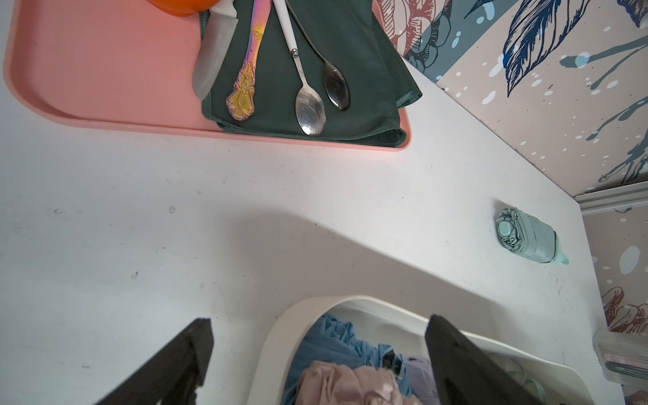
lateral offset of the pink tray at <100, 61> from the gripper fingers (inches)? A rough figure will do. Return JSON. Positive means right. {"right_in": -7}
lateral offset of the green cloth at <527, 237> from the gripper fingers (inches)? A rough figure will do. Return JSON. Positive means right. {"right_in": 13}
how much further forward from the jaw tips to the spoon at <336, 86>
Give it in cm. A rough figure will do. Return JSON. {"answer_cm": 24}
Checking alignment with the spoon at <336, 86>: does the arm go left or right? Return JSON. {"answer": "right"}
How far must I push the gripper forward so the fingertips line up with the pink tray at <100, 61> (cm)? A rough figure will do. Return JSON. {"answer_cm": 14}
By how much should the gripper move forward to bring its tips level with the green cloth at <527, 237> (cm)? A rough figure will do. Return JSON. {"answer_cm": 22}
